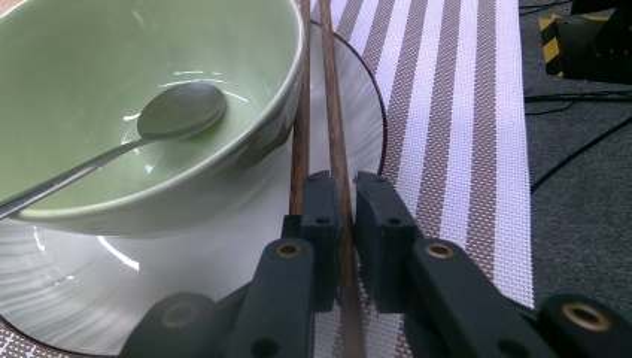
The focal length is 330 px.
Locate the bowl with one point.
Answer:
[112,60]

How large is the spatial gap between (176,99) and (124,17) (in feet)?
0.13

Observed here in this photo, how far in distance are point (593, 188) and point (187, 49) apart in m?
1.02

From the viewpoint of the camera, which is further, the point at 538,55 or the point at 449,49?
the point at 538,55

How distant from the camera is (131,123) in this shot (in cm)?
15.9

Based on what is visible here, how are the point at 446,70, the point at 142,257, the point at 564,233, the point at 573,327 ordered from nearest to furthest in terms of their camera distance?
1. the point at 573,327
2. the point at 142,257
3. the point at 446,70
4. the point at 564,233

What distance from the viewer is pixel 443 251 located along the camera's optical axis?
0.07m

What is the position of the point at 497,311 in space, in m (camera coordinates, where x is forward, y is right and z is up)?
(0.051, 0.029, -0.021)

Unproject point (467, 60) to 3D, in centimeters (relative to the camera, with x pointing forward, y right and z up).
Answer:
(19.4, 9.2, 7.1)

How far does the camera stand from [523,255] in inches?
5.28

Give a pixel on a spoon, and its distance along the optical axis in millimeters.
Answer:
[179,108], 151 millimeters

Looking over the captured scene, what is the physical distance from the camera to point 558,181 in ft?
2.74

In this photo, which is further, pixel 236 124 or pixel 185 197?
pixel 236 124

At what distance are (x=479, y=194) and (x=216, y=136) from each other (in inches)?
4.97

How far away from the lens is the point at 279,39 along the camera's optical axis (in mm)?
123

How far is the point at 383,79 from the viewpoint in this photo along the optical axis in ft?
0.63

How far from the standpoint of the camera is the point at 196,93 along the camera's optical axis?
15.8 centimetres

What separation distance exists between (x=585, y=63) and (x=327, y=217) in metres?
1.31

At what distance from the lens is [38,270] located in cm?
12.8
